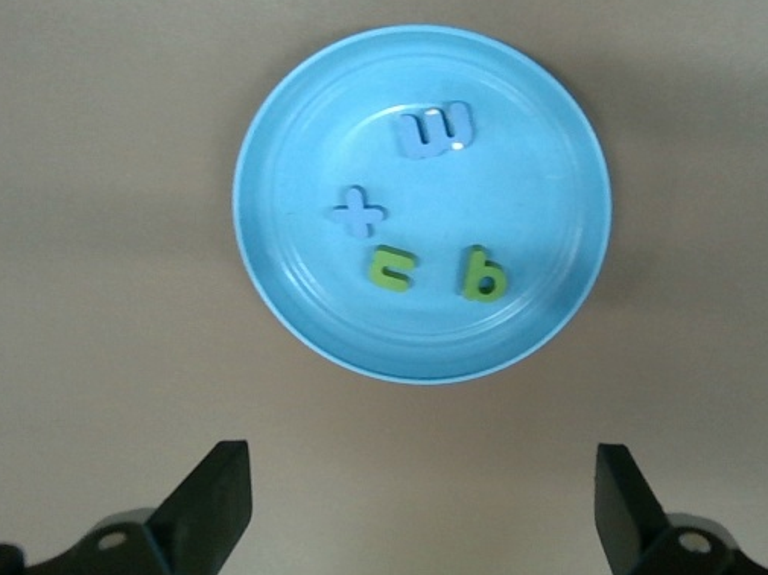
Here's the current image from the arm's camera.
> Quick check: the blue plate wider than 12 centimetres?
(A) Yes
(B) No
(A)
> What's the distance to the blue plate from the camera position?
(A) 32.8 centimetres
(B) 71.2 centimetres
(C) 15.1 centimetres
(A)
> What depth does the camera see the small green lower-case letter at pixel column 391, row 262 at?
(A) 67.6 centimetres
(B) 33.7 centimetres
(B)
> Distance, the small green lower-case letter at pixel column 391, row 262 to the blue plate at pixel column 422, row 187?
(A) 2.8 centimetres
(B) 1.1 centimetres
(C) 1.7 centimetres
(D) 4.6 centimetres
(D)
